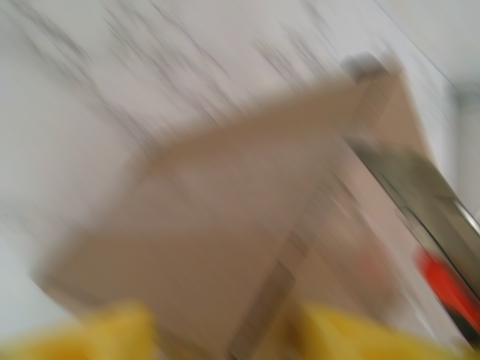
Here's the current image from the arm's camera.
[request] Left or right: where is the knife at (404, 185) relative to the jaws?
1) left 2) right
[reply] 2
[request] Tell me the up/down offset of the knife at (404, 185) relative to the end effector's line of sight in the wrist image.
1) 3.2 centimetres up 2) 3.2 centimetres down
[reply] 1
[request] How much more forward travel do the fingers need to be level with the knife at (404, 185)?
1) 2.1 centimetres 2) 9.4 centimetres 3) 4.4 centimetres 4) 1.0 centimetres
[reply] 1
